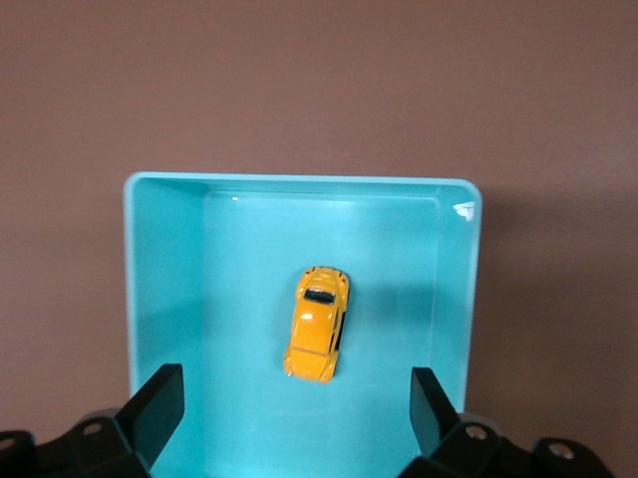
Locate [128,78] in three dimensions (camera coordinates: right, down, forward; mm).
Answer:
(-185, -158, 365)

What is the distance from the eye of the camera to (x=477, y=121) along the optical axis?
322 millimetres

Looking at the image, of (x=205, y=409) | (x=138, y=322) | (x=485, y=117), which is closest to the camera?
(x=138, y=322)

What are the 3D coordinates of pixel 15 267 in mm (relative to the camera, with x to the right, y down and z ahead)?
(-326, 26, 407)

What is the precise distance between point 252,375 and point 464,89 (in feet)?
1.070

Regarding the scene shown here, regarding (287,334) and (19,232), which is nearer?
(287,334)

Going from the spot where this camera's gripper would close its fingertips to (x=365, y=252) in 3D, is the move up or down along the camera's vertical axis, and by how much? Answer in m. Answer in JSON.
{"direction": "up", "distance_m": 0.054}

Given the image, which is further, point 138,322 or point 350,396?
point 350,396

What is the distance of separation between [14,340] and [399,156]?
44.8 cm

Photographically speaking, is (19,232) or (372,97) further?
(19,232)

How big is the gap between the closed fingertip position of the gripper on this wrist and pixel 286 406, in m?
0.238

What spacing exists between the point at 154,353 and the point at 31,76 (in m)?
0.305

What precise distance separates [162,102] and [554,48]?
342mm

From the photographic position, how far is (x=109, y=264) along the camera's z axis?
39.0 centimetres

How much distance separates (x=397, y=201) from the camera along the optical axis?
0.339 meters

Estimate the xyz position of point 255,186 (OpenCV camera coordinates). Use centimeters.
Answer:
(-5.4, -4.6, 31.3)

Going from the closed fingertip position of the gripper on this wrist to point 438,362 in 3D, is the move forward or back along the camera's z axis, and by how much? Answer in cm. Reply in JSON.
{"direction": "forward", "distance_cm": 15.1}

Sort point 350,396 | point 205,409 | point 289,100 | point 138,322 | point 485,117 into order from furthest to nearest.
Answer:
point 205,409, point 350,396, point 289,100, point 485,117, point 138,322

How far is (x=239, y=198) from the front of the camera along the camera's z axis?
0.362 m

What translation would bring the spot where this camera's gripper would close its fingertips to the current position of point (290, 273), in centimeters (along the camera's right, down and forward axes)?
(-1.9, -3.4, 20.0)

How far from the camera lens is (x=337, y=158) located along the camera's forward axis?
0.343m

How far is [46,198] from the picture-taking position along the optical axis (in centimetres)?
39.3

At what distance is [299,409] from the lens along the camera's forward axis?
378mm

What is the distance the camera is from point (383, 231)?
34.5cm

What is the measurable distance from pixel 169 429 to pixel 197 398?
0.266 meters

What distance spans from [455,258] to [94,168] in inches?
13.73

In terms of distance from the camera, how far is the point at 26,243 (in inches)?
15.82
